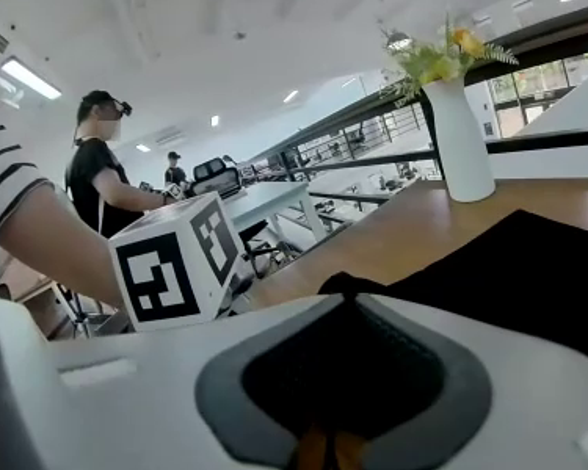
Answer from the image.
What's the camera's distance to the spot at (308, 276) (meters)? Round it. approx. 0.44m
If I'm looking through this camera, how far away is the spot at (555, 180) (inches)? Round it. approx. 10in
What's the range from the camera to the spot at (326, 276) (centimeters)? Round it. approx. 41cm
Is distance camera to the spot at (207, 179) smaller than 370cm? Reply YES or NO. YES
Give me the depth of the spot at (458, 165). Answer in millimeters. approx. 357mm
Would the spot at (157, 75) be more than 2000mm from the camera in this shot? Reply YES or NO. YES
